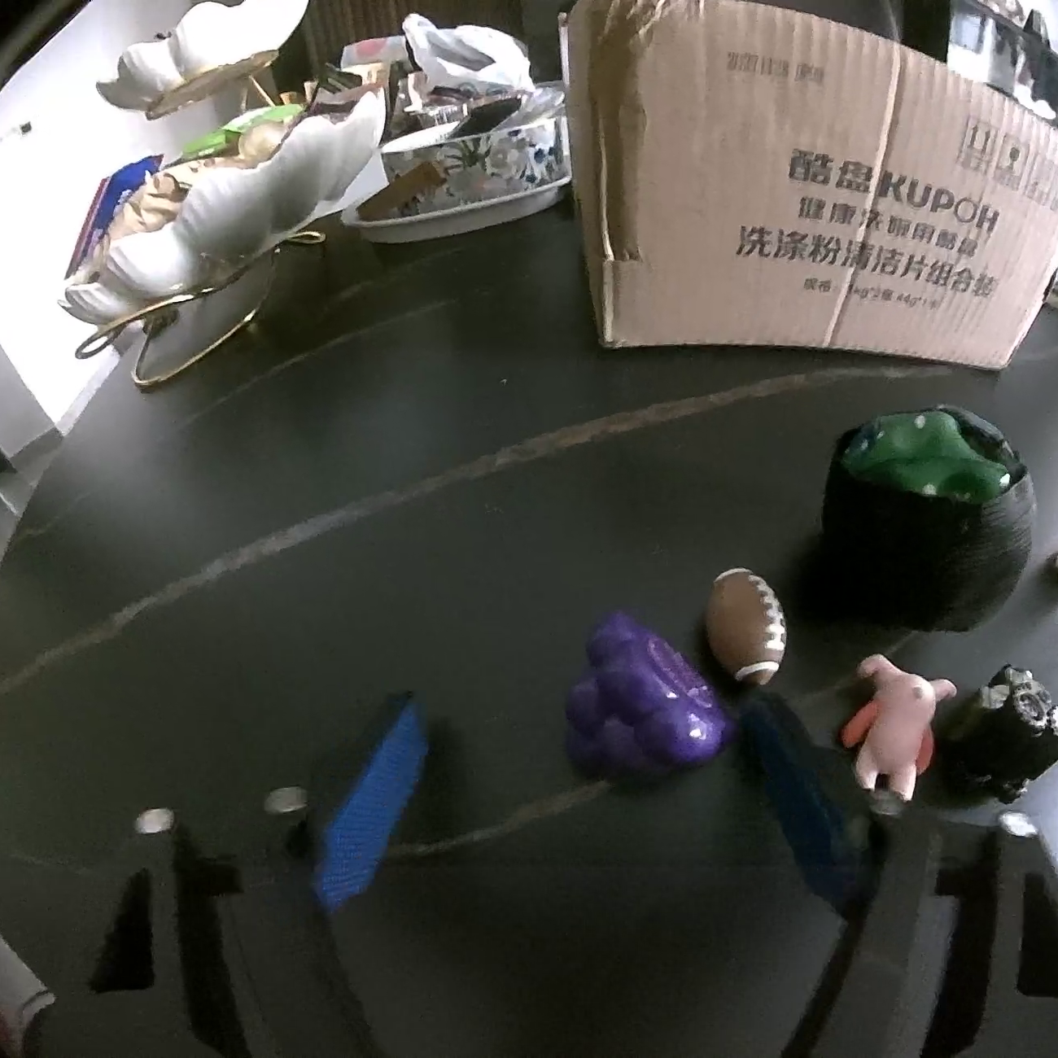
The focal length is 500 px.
Q1. To pick up the small brown football @ (x=745, y=622), how wide is it across?
A1. Roughly 20 mm

Q2. Does the gold stand @ (x=225, y=212) or the purple grape toy @ (x=640, y=713) sit farther from the camera?
A2. The gold stand

Q3. How much distance separates the camera from the black woven pot @ (x=929, y=536)?
A3. Roughly 89 mm

